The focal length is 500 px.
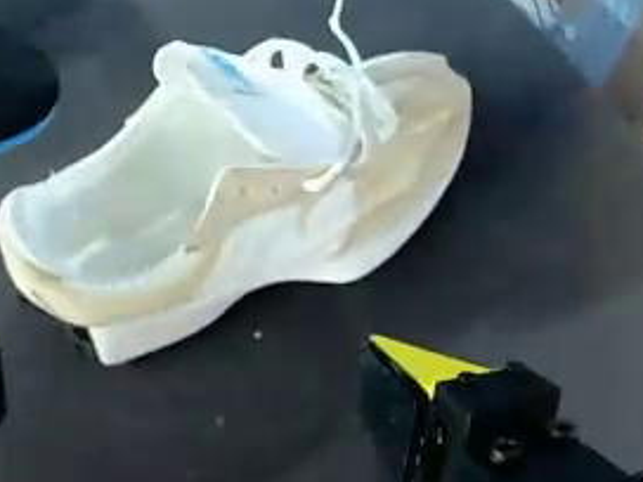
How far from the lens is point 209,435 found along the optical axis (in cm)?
26.9

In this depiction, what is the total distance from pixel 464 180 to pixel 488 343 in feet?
0.362

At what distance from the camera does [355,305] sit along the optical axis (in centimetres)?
30.2

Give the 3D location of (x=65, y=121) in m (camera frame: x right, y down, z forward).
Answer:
(-0.197, -0.090, 0.342)

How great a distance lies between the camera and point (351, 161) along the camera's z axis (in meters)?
0.235

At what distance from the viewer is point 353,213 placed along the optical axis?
0.272 metres

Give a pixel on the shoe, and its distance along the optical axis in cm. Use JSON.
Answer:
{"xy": [247, 192], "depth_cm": 21.3}

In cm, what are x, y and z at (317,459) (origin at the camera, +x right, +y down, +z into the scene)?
(0.5, 12.4, 26.8)

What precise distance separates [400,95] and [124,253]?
0.565ft

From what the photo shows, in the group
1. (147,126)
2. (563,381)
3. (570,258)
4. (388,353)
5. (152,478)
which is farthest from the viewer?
(570,258)

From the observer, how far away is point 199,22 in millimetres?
383

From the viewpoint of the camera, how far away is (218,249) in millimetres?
223

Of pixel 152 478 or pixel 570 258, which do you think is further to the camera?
pixel 570 258

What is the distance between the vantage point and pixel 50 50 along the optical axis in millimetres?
370

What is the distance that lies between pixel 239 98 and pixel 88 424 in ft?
0.698

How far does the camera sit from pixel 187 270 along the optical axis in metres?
0.221

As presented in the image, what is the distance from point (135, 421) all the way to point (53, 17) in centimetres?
37.0

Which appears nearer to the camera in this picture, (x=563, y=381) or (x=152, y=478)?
(x=152, y=478)
